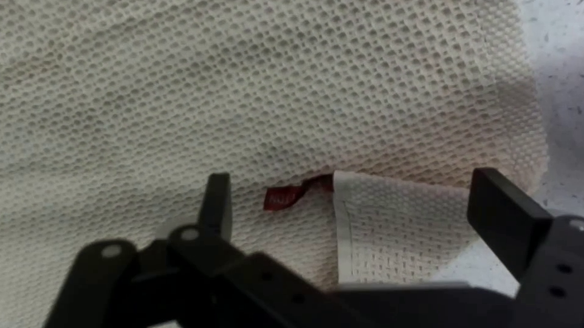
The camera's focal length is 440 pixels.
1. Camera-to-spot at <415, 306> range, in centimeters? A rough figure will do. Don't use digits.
Nine centimetres.
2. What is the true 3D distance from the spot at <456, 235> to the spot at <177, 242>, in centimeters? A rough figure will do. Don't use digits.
Sixteen centimetres.
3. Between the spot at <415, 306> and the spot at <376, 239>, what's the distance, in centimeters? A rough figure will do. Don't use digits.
Fourteen centimetres.
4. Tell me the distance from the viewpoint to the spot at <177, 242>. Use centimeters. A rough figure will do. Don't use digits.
Eleven centimetres.
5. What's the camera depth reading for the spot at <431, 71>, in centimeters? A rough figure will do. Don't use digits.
Twenty centimetres.
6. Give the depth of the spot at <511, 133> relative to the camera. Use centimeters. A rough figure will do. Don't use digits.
Twenty-one centimetres.
